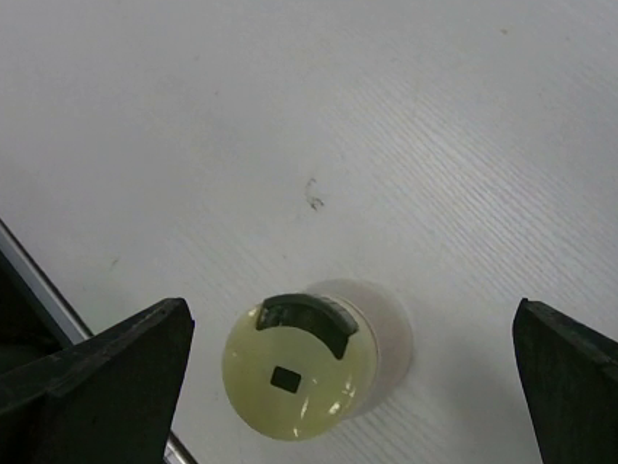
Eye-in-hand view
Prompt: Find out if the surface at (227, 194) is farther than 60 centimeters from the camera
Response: no

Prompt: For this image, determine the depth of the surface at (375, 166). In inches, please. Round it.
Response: 12 inches

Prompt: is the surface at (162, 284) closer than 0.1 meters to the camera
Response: no

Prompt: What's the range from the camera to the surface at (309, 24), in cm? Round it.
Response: 31 centimeters

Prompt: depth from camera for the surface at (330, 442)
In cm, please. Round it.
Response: 28 centimeters

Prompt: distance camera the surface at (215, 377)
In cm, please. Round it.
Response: 30 centimeters

